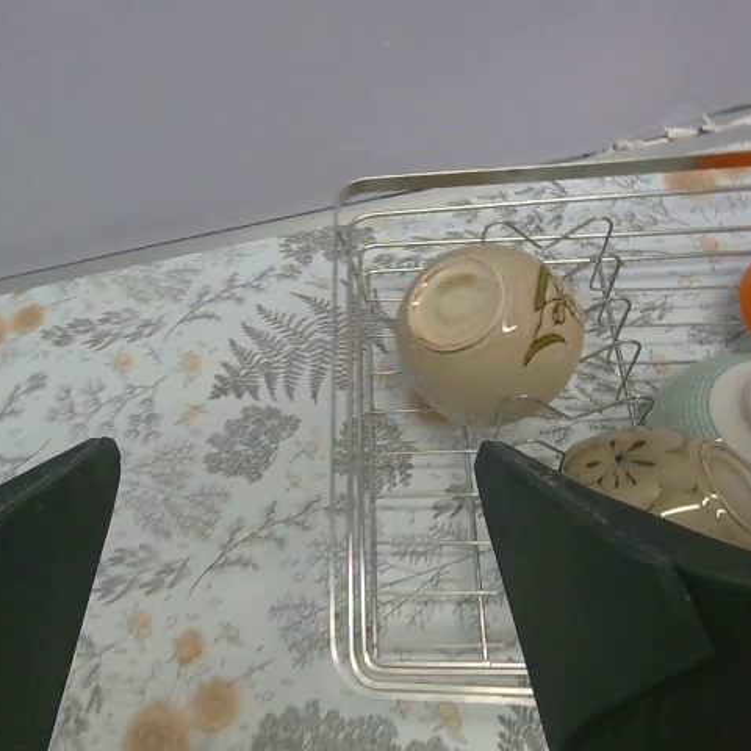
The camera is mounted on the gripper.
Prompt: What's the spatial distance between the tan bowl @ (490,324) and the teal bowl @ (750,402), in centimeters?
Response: 14.9 cm

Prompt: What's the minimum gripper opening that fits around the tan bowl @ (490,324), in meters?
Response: 0.107 m

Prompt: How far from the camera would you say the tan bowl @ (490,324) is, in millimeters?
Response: 339 mm

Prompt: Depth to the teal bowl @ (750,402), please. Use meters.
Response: 0.334 m

